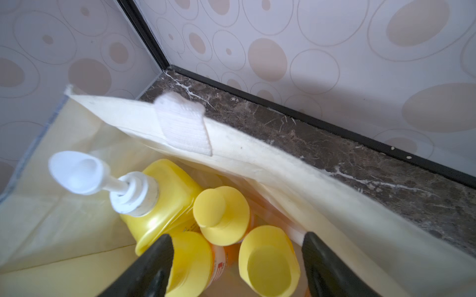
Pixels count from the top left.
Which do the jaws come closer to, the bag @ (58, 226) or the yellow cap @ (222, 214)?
The answer is the yellow cap.

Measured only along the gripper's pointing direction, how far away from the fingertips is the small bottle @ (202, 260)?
1.1 inches from the fingertips.

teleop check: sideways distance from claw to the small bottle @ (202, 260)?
Roughly 1.3 inches to the left.

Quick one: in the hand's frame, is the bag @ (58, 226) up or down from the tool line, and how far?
Shift 1.2 inches down.

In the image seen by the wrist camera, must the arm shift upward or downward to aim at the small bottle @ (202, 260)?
Move down in the image.

